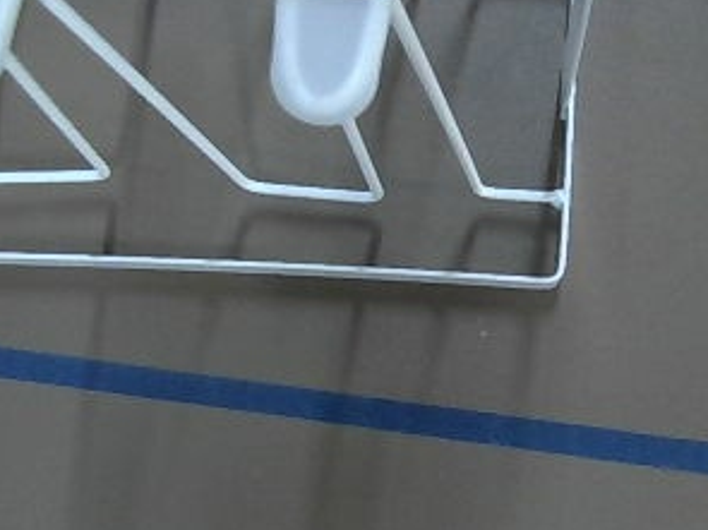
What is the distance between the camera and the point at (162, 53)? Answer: Approximately 37.3 cm
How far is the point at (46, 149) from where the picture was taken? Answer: Approximately 37.3 cm
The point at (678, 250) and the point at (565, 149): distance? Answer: Approximately 4.8 cm
